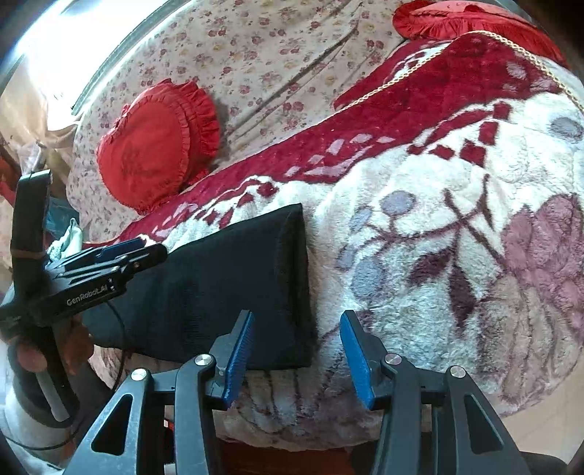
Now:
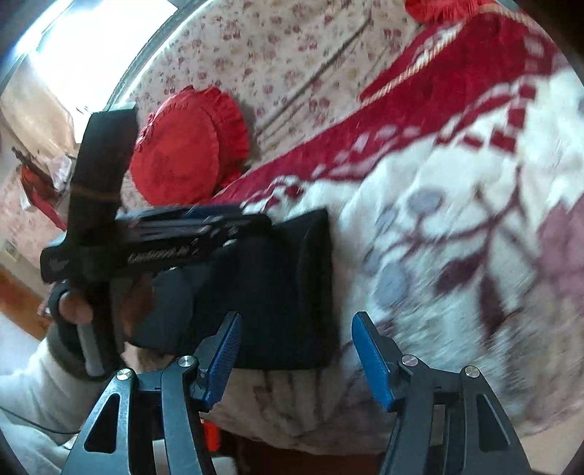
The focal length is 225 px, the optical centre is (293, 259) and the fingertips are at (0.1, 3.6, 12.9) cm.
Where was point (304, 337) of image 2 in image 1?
[284, 329]
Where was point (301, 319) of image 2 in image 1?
[281, 312]
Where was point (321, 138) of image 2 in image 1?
[295, 140]
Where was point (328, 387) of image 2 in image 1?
[307, 380]
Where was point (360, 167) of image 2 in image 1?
[334, 170]
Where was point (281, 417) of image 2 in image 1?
[259, 413]
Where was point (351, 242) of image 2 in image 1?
[325, 238]
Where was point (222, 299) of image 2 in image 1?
[194, 296]
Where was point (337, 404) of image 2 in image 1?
[316, 396]
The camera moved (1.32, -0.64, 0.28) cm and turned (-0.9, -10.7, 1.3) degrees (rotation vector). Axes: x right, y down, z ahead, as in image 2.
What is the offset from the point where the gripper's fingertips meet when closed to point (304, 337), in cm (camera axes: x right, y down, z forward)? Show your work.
Same point in image 1: (284, 329)
Lens distortion: too large to triangulate
Depth by eye ≈ 13.6 cm
Right of the camera ≈ 0.7 cm
Down from the camera ≈ 4.9 cm
From the fingertips = (right, down, depth) - fingertips = (0.7, 4.9, 13.6) - (0.1, 3.6, 12.9) = (0.6, 1.3, 0.7) cm
If I closed now, would that point be between the fingertips? maybe
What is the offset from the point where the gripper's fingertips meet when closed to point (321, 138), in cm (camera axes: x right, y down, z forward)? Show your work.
Same point in image 1: (295, 140)
Lens distortion: too large to triangulate
Depth by eye ≈ 27.4 cm
Right of the camera ≈ 3.7 cm
Down from the camera ≈ -16.5 cm
From the fingertips = (right, down, depth) - fingertips = (3.7, -16.5, 27.4) - (0.1, 3.6, 12.9) = (3.6, -20.1, 14.5) cm
If I closed now, would that point be between the fingertips? no
